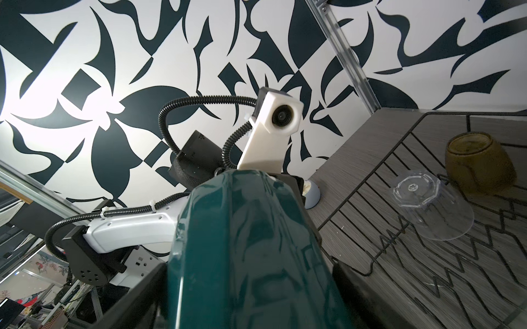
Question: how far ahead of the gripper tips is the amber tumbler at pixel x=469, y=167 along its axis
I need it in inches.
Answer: The amber tumbler at pixel x=469, y=167 is 7.5 in ahead.

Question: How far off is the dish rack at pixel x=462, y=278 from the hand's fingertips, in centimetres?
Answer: About 37.9 cm.

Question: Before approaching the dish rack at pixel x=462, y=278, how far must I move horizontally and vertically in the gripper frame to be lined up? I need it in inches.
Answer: The gripper should go 12.5 in right and 6.9 in down.

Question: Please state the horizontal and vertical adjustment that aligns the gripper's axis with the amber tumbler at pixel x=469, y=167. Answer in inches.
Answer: Shift 13.5 in right and 1.7 in down.

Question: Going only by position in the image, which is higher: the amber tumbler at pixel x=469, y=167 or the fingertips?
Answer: The amber tumbler at pixel x=469, y=167 is higher in the image.

